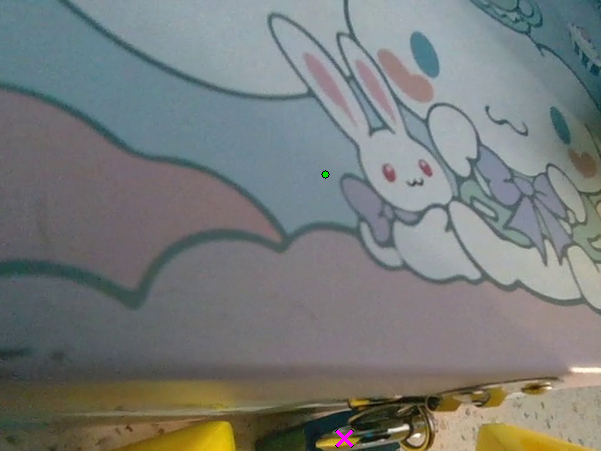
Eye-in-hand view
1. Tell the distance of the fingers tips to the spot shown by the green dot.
roughly 65 mm
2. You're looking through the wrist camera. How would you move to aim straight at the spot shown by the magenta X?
2 mm left / 6 mm up
